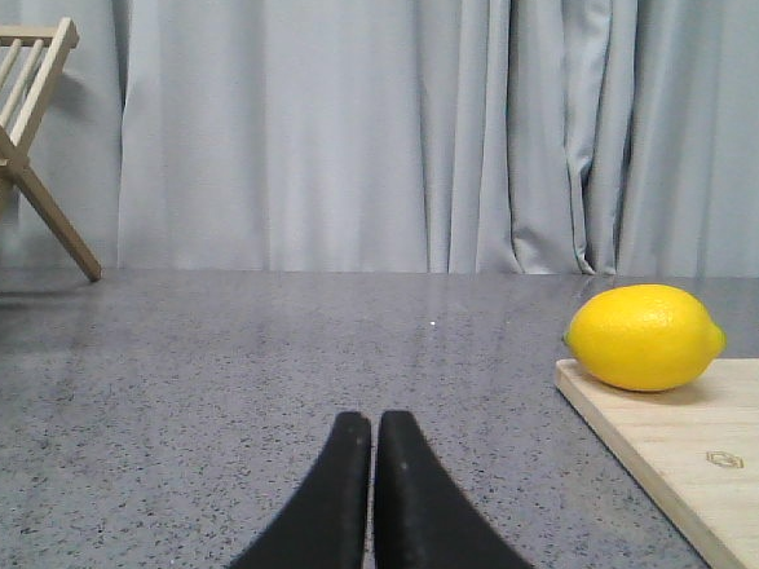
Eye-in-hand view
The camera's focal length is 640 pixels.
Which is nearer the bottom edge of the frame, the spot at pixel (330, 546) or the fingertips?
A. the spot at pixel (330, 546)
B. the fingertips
A
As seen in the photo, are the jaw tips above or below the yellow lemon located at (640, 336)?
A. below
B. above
A
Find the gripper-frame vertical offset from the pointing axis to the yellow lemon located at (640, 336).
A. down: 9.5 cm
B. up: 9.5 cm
A
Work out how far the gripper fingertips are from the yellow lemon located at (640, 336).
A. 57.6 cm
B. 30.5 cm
B
